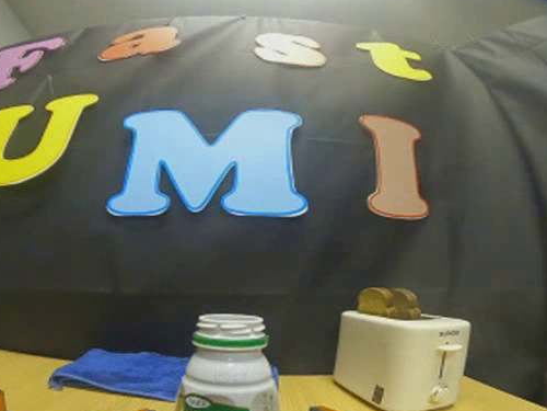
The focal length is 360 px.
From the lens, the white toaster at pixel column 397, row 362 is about 35.5 cm away.
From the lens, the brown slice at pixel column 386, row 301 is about 42.1 cm away.
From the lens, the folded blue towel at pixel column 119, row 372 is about 40.7 cm away.
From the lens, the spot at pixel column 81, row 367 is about 41.1 cm away.
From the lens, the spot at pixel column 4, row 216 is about 58.8 cm away.
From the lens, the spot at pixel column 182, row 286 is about 57.2 cm away.
